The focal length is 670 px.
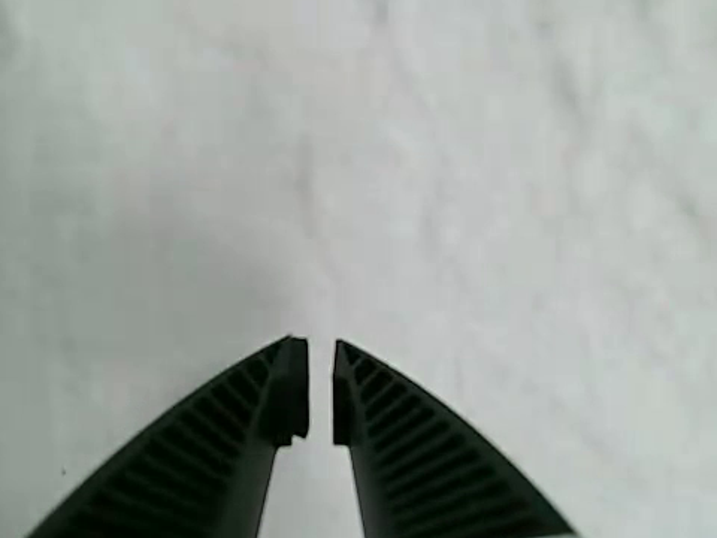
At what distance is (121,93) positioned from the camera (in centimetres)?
14.2

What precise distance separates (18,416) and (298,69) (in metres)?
0.10

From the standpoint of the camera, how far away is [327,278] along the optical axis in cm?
14.5

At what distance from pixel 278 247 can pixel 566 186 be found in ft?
0.20

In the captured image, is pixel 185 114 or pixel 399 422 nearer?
pixel 399 422

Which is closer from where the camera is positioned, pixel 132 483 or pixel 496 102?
pixel 132 483

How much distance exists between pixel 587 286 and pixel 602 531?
0.05 metres

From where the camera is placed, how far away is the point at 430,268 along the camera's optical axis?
0.14m

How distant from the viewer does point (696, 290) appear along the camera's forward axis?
14.1 cm

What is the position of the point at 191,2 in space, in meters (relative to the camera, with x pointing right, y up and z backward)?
(-0.034, 0.055, -0.138)

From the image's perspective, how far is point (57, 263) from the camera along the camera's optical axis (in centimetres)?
14.9

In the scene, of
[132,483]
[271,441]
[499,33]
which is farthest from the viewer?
[499,33]

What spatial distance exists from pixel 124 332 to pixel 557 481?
0.10m

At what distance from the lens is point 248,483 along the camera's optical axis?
0.10 meters

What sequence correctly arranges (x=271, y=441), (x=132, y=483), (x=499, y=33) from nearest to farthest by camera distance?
1. (x=132, y=483)
2. (x=271, y=441)
3. (x=499, y=33)

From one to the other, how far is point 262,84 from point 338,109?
1.7 centimetres

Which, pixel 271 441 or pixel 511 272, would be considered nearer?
pixel 271 441

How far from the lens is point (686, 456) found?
146 mm

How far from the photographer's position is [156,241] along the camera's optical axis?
0.15 metres

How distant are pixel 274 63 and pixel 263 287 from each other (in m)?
0.05

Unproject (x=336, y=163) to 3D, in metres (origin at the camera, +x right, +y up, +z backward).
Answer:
(-0.005, 0.022, -0.142)

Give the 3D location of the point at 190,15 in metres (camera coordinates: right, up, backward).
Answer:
(-0.035, 0.052, -0.139)

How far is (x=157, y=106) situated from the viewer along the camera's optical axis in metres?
0.14
